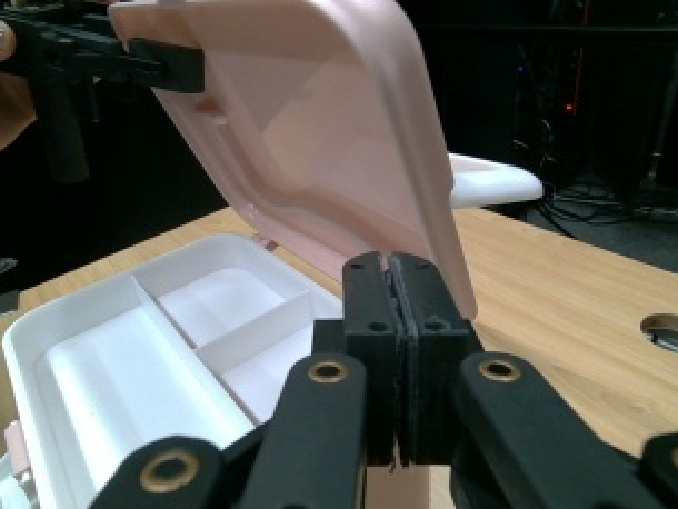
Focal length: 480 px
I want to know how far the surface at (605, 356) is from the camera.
0.377 m

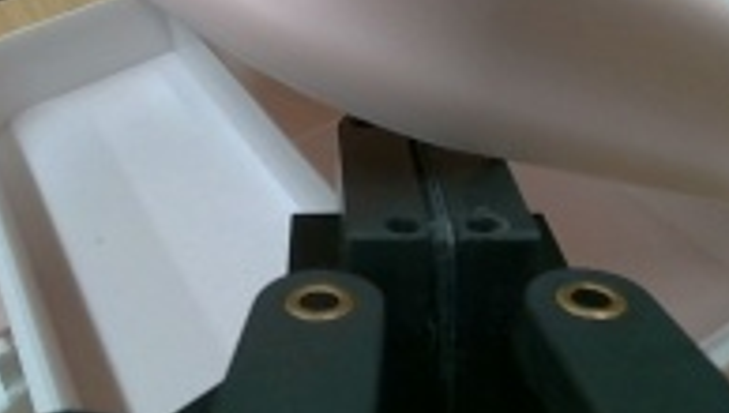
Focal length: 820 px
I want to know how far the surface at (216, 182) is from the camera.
0.243 m

